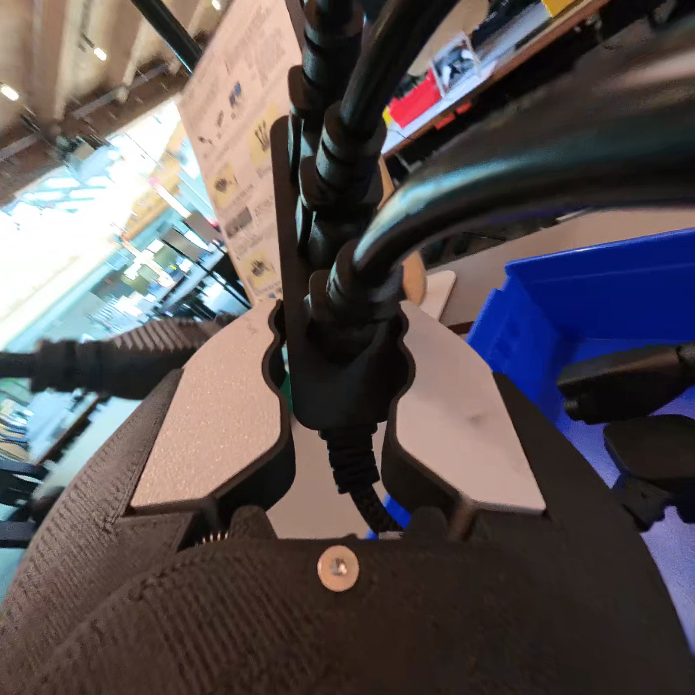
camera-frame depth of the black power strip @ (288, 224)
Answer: The black power strip @ (288, 224) sits about 133mm away.
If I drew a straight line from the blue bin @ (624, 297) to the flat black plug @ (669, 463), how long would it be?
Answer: They're about 198mm apart.
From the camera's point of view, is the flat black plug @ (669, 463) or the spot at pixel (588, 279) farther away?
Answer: The spot at pixel (588, 279), it's more distant.
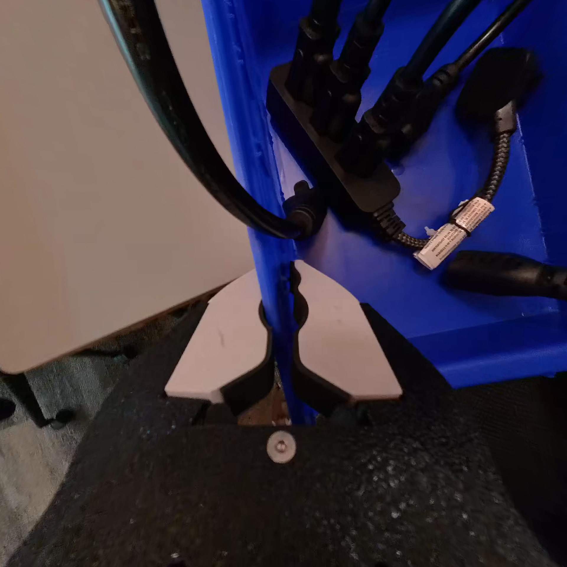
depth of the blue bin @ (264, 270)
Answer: The blue bin @ (264, 270) sits about 94mm away.
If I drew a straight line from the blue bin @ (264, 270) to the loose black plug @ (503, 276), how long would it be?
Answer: They're about 146mm apart.
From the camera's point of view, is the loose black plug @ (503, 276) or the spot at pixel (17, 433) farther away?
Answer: The spot at pixel (17, 433), it's more distant.
